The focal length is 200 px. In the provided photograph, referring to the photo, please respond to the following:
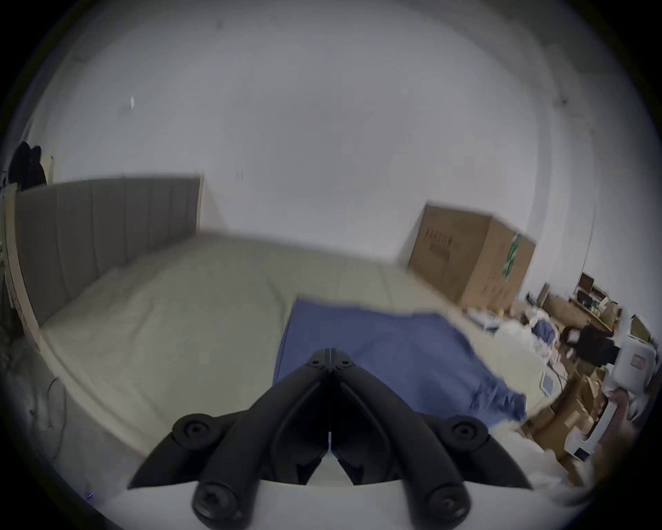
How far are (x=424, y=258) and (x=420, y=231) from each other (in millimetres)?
227

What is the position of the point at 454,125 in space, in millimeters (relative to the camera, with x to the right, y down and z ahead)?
(954, -1086, 1056)

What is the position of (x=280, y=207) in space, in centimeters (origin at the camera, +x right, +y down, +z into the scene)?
(-32.5, -37.0, 118.1)

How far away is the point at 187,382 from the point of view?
0.250 metres

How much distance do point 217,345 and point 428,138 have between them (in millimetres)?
1614

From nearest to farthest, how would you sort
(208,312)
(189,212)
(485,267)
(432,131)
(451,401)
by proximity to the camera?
(451,401) → (208,312) → (485,267) → (189,212) → (432,131)

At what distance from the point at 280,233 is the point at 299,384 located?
1.239 m

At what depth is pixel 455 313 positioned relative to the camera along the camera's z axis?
76.8cm

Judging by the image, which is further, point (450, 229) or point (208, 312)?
point (450, 229)

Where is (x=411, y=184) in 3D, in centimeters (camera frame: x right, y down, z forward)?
(55.5, -56.3, 120.8)

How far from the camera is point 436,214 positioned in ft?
3.720

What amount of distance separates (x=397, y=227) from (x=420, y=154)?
559mm

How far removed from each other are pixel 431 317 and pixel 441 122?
138.9 centimetres

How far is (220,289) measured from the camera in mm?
557

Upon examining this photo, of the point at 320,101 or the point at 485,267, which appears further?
the point at 320,101

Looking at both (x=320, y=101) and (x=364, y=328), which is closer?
(x=364, y=328)

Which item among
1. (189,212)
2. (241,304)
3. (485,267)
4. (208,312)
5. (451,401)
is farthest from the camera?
(189,212)

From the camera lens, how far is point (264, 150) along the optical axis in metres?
1.039

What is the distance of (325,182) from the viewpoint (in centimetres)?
115.5

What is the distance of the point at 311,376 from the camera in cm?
8.1

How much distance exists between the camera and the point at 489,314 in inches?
31.87

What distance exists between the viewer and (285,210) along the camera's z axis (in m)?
1.193

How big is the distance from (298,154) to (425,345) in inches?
46.78
